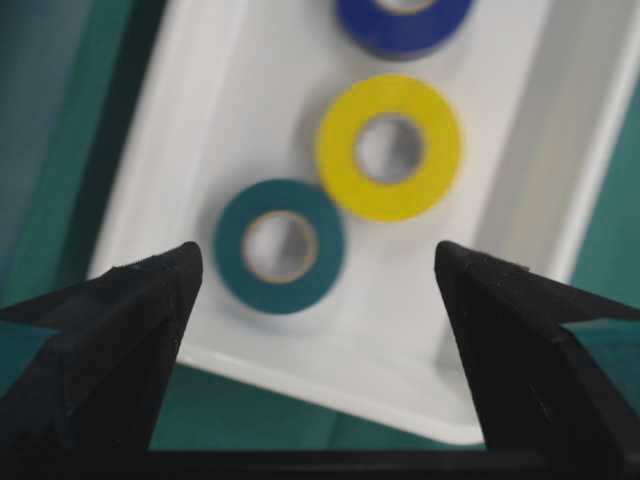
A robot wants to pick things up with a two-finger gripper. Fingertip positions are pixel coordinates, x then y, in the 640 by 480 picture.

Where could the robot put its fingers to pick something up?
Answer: [[256, 165], [354, 291]]

